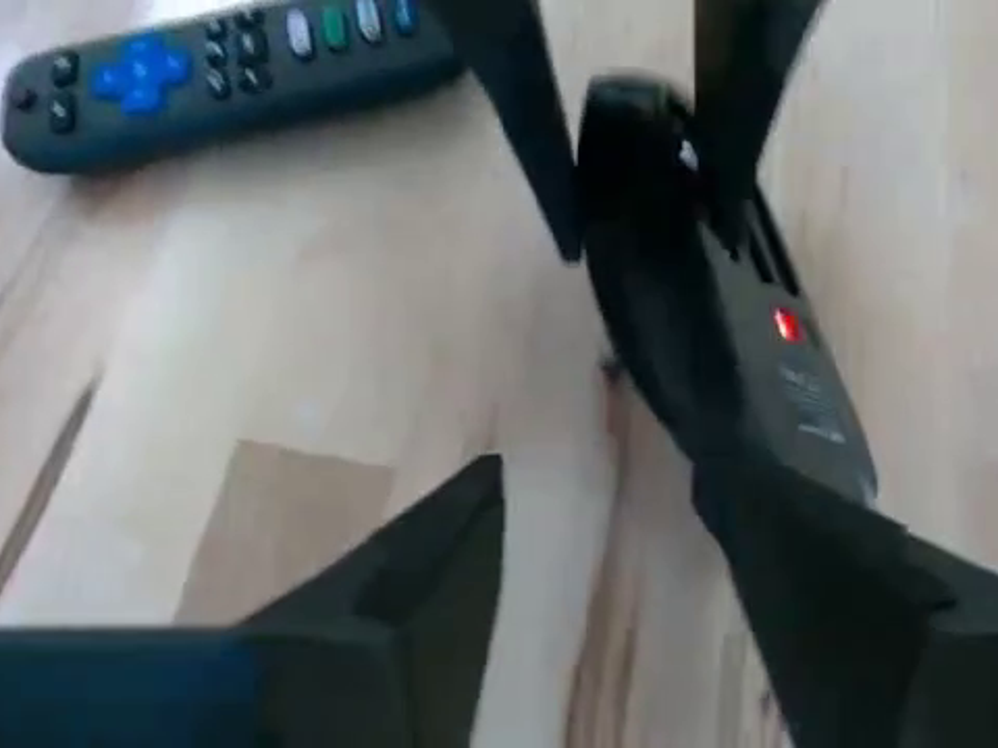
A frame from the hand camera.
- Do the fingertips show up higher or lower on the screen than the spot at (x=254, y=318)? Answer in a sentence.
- In the image, the fingertips appear lower than the spot at (x=254, y=318).
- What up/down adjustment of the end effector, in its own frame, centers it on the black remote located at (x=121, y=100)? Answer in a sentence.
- It's 6.1cm up in the gripper's frame.
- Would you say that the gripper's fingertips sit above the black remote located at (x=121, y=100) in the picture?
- No.
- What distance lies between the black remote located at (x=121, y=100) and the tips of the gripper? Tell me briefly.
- About 18.1cm.
